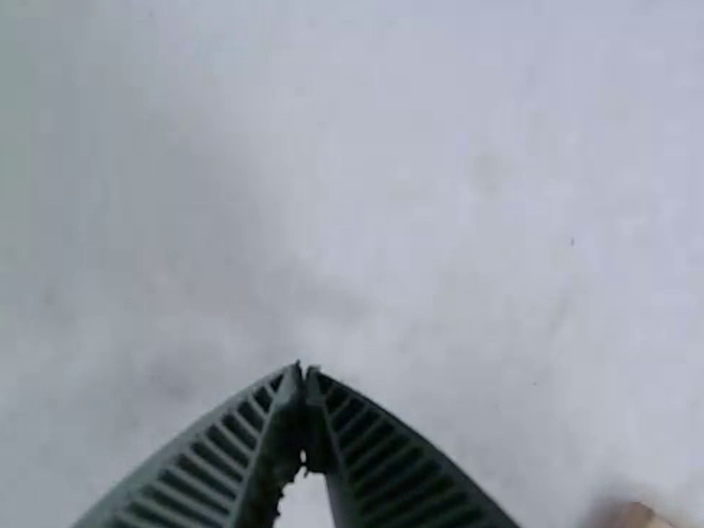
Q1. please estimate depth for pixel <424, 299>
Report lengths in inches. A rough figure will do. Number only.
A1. 6

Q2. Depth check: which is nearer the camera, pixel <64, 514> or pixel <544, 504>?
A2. pixel <64, 514>

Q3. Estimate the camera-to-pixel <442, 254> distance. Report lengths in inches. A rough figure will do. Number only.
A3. 6

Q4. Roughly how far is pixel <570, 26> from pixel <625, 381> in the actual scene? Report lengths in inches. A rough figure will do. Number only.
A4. 3

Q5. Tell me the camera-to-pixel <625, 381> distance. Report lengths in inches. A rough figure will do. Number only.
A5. 6

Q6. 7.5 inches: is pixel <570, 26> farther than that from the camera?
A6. Nope

